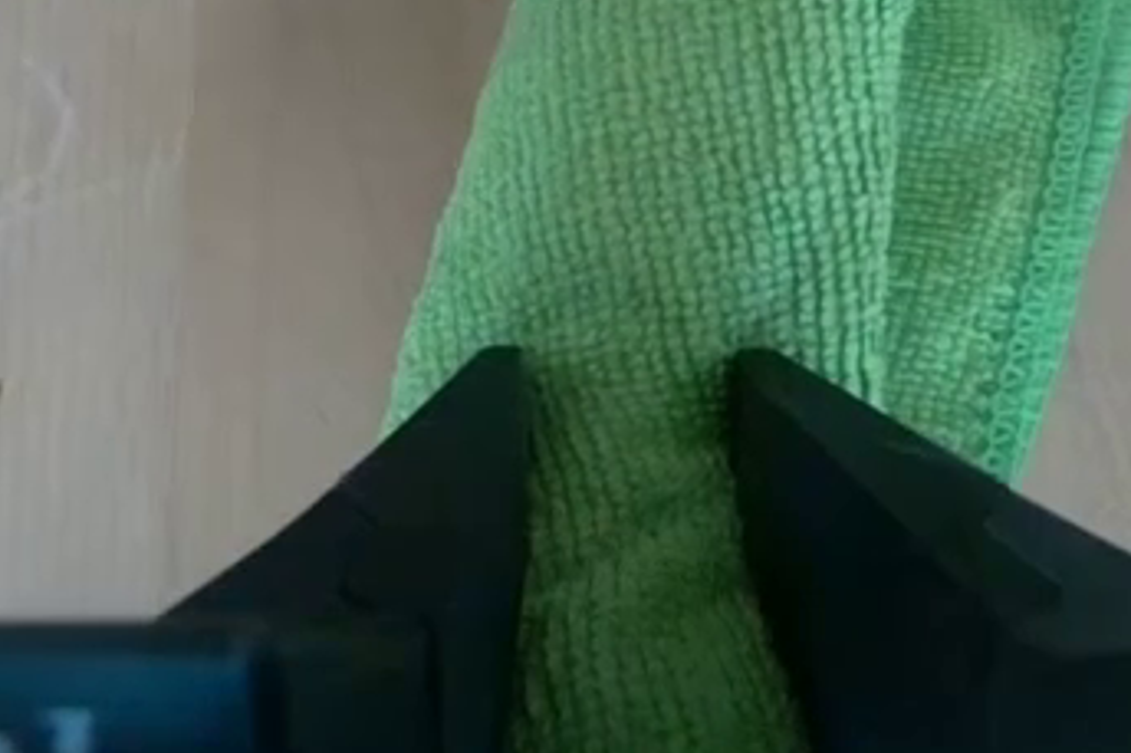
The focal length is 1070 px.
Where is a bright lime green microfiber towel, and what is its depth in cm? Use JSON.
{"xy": [774, 136], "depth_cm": 10.7}
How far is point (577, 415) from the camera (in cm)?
9.8
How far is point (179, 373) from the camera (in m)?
0.125
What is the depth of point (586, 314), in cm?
10.2
